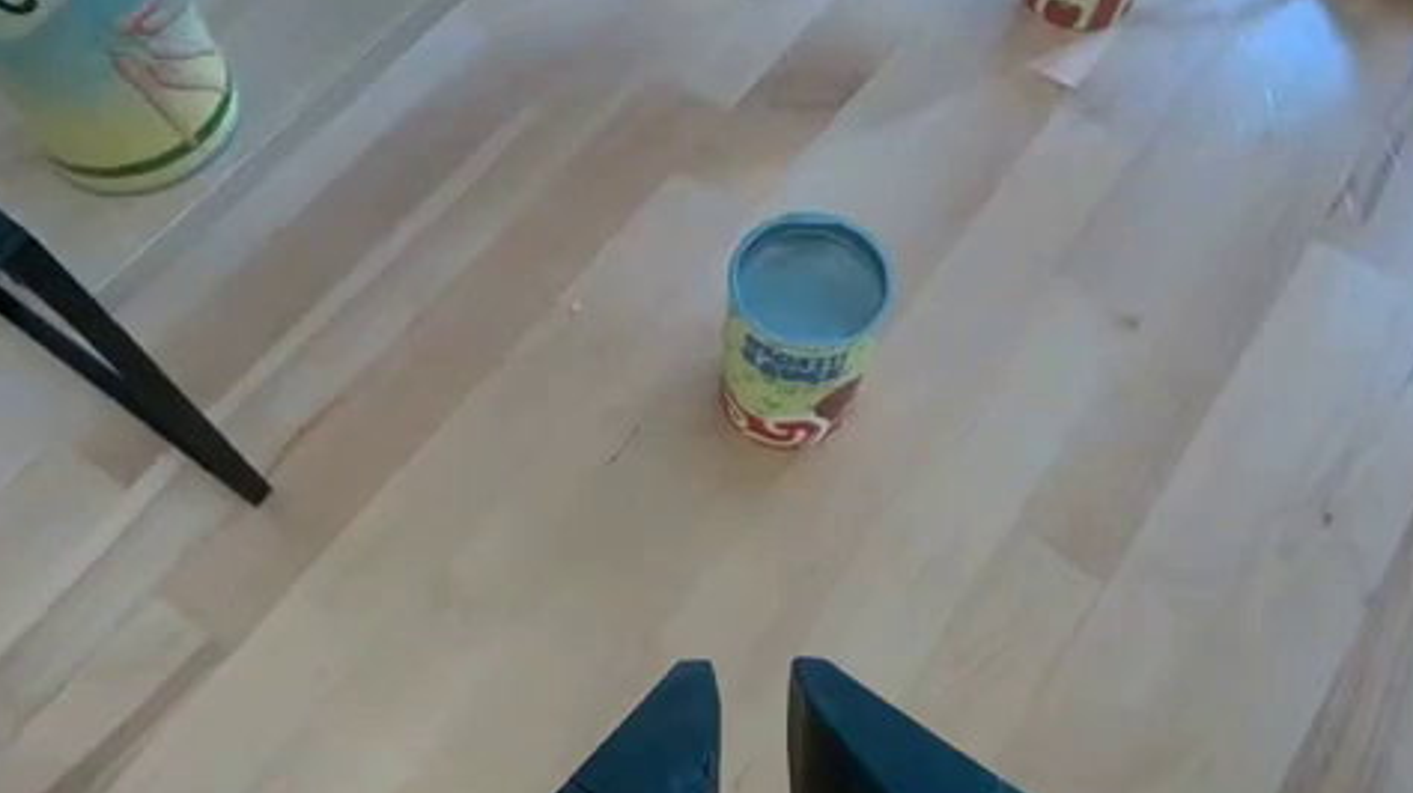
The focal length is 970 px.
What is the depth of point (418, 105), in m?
0.518
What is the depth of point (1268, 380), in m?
0.449
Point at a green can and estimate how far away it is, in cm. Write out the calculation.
Pixel: (812, 284)
Endpoints: (796, 446), (817, 211)
Size in pixels = sqrt((817 - 796)^2 + (446 - 211)^2) = 236 px
Real size: about 9.9 cm
Depth = focal length * real size / size in pixels = 970 * 9.9 / 236 = 40.7 cm
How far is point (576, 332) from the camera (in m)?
0.464
